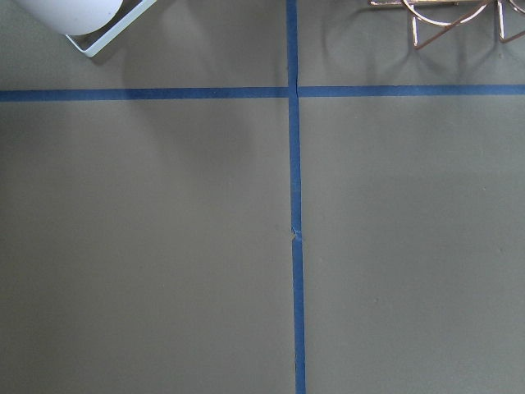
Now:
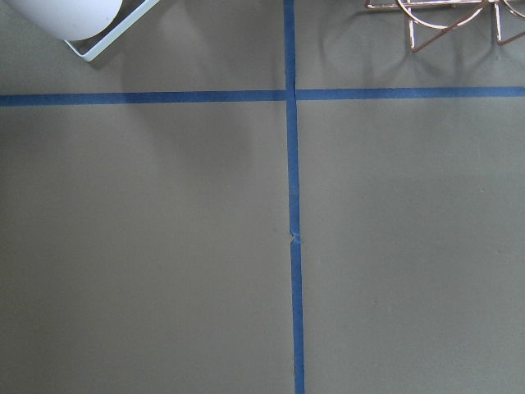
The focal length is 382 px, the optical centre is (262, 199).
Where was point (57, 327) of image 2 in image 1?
[58, 323]
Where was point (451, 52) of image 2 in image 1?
[454, 50]
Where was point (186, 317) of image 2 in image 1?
[187, 314]
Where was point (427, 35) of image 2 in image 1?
[430, 32]
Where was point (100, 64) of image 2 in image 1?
[101, 60]
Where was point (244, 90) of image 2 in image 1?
[246, 87]
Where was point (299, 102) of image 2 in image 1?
[301, 99]
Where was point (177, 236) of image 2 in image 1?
[178, 233]
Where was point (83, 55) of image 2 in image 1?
[84, 51]
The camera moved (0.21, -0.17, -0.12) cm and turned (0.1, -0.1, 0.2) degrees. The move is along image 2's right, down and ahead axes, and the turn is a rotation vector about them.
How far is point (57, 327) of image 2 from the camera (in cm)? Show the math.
Same point in image 1: (58, 323)
Lens distortion: small
With the camera's turn undone = (58, 323) rotated by (-0.1, 0.1, -0.2) degrees = (59, 324)
Parallax in y = 324 - 327 = -3 px, too small to triangulate
Depth ~ 35.4 cm
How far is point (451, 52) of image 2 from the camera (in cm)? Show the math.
Same point in image 1: (454, 50)
Lens distortion: small
With the camera's turn undone = (454, 50) rotated by (-0.1, 0.1, -0.2) degrees = (454, 50)
Parallax in x = 454 - 451 = 3 px, too small to triangulate
Depth ~ 36.9 cm
